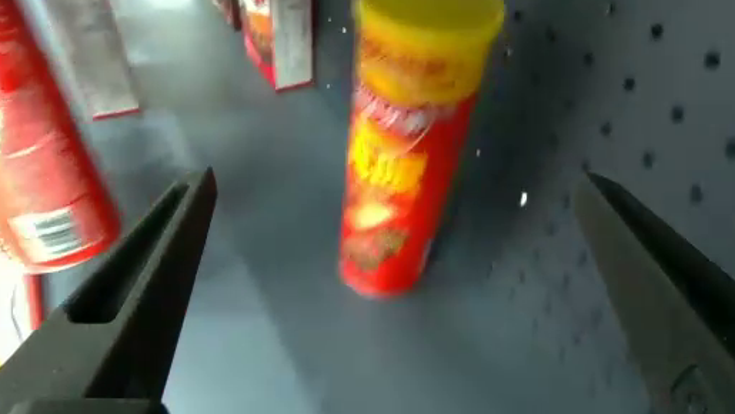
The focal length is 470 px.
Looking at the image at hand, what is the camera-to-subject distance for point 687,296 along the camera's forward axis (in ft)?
0.27

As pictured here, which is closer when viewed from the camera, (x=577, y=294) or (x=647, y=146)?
(x=647, y=146)

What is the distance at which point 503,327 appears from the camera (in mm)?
345

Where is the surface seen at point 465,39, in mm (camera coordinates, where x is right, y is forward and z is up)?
(43, 204, 74)

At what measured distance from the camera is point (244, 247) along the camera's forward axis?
37.3cm

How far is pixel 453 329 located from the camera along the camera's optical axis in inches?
13.61

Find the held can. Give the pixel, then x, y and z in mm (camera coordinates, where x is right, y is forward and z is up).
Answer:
(24, 127), at (-168, 226, 39)

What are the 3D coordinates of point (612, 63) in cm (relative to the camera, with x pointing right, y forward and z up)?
(11.7, 22.0, 6.8)

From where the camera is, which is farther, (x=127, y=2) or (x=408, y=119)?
(x=127, y=2)

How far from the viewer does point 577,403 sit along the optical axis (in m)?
0.30

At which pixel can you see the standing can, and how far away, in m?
(410,127), 0.242 m

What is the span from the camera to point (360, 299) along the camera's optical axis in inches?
13.99

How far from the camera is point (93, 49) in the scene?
40.1 cm

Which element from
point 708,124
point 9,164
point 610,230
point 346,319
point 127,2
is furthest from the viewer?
point 127,2

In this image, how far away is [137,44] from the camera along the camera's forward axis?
0.53 metres

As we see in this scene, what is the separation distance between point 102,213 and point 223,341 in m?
0.12

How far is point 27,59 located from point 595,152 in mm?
283

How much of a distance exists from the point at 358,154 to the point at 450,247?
0.15 m

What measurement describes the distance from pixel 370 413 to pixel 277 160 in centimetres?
23.9
